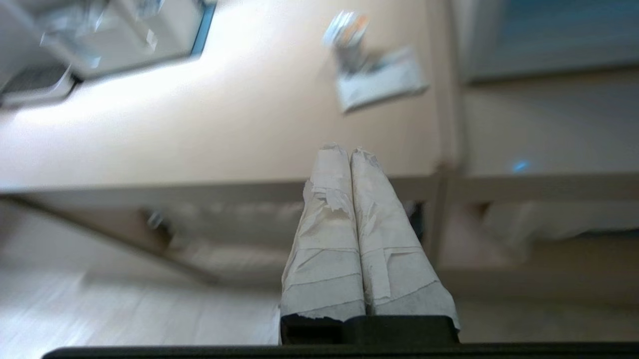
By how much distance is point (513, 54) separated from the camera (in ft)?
1.299

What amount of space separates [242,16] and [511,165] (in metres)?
0.593

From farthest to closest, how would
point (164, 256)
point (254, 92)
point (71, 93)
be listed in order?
point (164, 256)
point (71, 93)
point (254, 92)

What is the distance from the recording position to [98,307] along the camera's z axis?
1.462m

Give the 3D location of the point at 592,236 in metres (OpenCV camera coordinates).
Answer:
(0.624, 0.129, 0.737)

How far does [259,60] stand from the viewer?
591 mm

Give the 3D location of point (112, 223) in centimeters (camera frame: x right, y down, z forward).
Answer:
(-55.5, 11.6, 86.1)

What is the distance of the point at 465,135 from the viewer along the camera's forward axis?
1.344 feet

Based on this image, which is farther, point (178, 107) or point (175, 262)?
point (175, 262)

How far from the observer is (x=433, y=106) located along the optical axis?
0.417 m

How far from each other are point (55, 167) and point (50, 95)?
208mm

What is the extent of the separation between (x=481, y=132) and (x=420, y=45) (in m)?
0.183

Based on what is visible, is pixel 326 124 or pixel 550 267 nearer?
pixel 326 124

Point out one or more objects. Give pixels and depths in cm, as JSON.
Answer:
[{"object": "cup", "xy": [347, 35], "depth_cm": 47.0}]

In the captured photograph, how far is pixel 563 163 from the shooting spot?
362mm

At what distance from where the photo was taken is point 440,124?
396 millimetres

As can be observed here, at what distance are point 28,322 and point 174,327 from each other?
2.636 feet

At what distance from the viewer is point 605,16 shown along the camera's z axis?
378 millimetres
